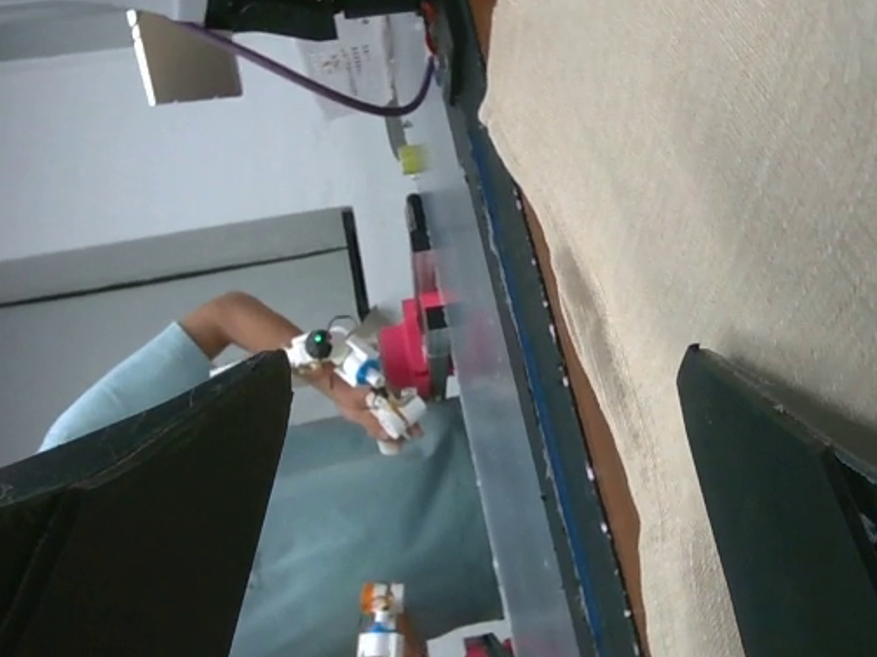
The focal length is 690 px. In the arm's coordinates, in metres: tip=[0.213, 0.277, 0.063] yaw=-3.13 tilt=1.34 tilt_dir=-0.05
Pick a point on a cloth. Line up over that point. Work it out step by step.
Cloth: at (761, 103)
Spot straight below the gripper: (695, 323)
Offset right in the picture ≈ -0.003 m
Offset up in the picture ≈ 0.057 m
Picture right, in the arm's axes = (cos(yaw), sin(yaw)) = (cos(-3.13), sin(-3.13)) = (-1.000, -0.012)
Picture up, in the arm's axes = (-sin(yaw), cos(yaw)) = (0.012, -1.000)
Move = offset right × picture right + offset up × picture up = -0.003 × (-1.000, -0.012) + 0.057 × (0.012, -1.000) = (0.004, -0.057) m
Target = tip + move = (0.213, 0.277) + (0.004, -0.057) = (0.217, 0.220) m
Length of the move = √(0.004² + (-0.057)²) = 0.057 m
Lined up before moving (within 0.02 m)? 0.057 ≥ 0.02, so no
